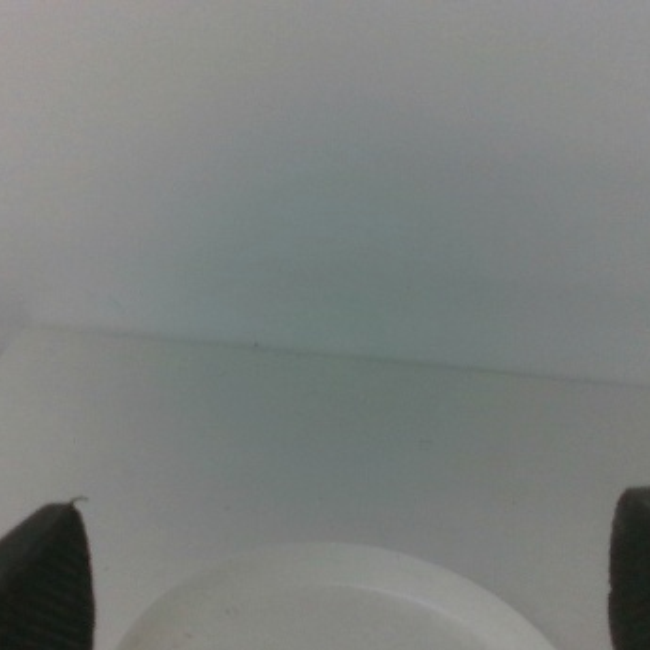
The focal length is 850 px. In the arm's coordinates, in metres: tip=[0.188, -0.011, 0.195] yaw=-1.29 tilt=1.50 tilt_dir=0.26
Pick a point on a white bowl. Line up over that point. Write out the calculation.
White bowl: pixel (343, 613)
Going straight down, the gripper lands: below the image
Gap right in the image ≈ 0.034 m
Gap up in the image ≈ 0.210 m
Image right, in the arm's axes = (cos(yaw), sin(yaw)) = (cos(-1.29), sin(-1.29)) = (0.277, -0.961)
Image up, in the arm's axes = (-sin(yaw), cos(yaw)) = (0.961, 0.277)
Move = gap right * image right + gap up * image up = 0.034 * (0.277, -0.961) + 0.210 * (0.961, 0.277) = (0.211, 0.025) m
New position = tip + move = (0.188, -0.011) + (0.211, 0.025) = (0.399, 0.014) m
Length of the move = sqrt(0.211^2 + 0.025^2) = 0.212 m
Already lined up (within 0.02 m)? 0.212 >= 0.02, so no
